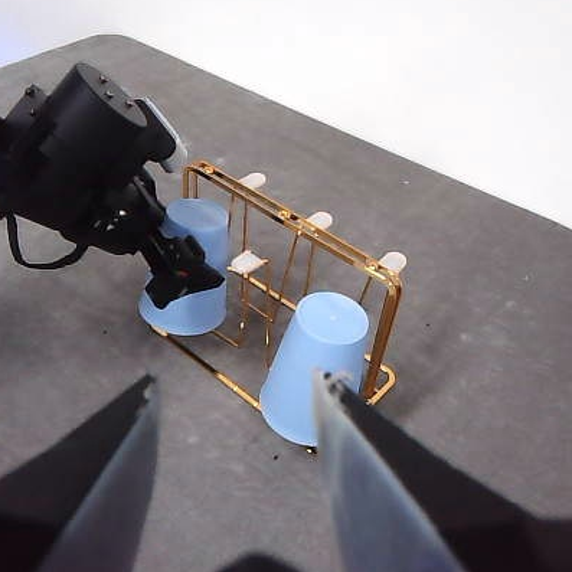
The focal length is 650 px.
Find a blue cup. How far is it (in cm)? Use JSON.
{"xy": [326, 334], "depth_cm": 47.1}
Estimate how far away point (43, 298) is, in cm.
66.9
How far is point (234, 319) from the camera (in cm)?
67.0
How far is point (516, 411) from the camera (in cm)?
61.3
